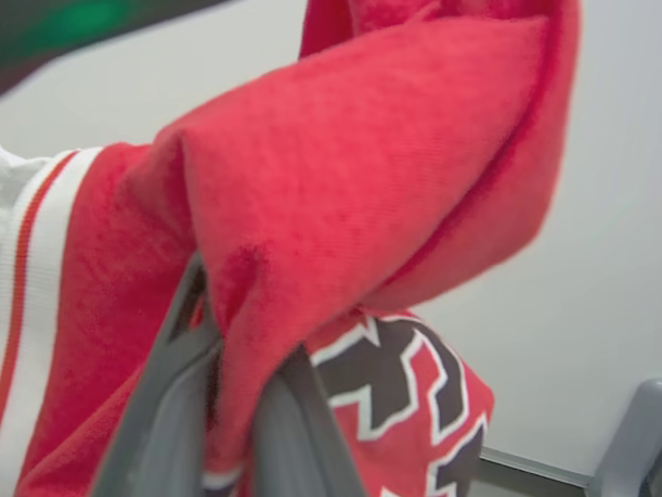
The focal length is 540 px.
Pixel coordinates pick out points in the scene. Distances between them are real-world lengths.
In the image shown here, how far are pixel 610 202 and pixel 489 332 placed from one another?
0.19 m

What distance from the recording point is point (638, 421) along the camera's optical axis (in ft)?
2.17

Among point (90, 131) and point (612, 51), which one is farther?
point (90, 131)

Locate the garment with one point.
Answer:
[390, 152]

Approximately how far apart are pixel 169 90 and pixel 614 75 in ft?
1.49

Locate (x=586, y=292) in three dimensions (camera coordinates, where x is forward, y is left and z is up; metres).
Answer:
(0.612, -0.267, -0.046)

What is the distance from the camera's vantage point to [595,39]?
1.666 ft

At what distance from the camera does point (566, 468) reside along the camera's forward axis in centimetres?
71.7

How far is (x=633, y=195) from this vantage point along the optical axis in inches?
22.07

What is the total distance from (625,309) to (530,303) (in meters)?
0.09

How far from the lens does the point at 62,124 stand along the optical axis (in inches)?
25.74

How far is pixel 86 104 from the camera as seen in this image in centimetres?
63.5

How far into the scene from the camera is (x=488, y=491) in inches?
30.15

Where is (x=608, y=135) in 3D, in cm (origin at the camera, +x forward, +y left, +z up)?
(54.1, -25.7, 10.7)

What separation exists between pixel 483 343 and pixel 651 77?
321 mm

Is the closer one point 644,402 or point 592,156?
point 592,156

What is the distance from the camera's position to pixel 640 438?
2.204ft
